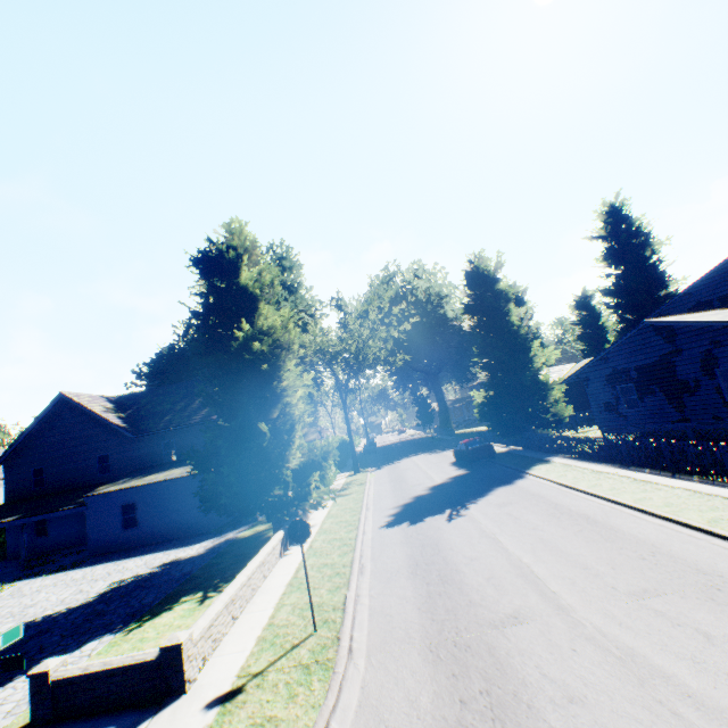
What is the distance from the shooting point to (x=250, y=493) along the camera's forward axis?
52.1 ft

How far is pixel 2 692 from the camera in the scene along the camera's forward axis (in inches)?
322

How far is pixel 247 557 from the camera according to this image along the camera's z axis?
14586 mm

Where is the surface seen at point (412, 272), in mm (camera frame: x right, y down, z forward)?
(8791, -16650, 66188)

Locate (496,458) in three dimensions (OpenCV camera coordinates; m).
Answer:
(9.33, 6.69, 25.64)

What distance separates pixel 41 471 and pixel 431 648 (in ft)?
109

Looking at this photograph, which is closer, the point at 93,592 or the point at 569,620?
the point at 569,620

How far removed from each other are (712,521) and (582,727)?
302 inches

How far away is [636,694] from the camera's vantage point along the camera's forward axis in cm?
481

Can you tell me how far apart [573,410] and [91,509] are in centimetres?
4385

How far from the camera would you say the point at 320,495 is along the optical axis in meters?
18.4

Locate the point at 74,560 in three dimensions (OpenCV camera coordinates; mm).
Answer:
(-16801, 11388, 21125)

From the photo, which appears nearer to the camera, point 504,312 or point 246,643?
point 246,643

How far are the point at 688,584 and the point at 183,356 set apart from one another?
4620 cm

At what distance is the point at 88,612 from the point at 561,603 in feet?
47.3

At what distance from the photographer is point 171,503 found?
2181 centimetres

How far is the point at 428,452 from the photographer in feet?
132

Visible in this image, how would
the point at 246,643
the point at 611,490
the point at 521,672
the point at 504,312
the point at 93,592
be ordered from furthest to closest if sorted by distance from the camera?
the point at 504,312
the point at 93,592
the point at 611,490
the point at 246,643
the point at 521,672

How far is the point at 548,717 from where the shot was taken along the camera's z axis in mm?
4738

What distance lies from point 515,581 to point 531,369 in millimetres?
22135

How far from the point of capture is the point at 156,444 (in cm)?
2739

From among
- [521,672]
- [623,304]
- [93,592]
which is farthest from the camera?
[623,304]

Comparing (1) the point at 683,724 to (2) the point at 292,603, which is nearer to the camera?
(1) the point at 683,724
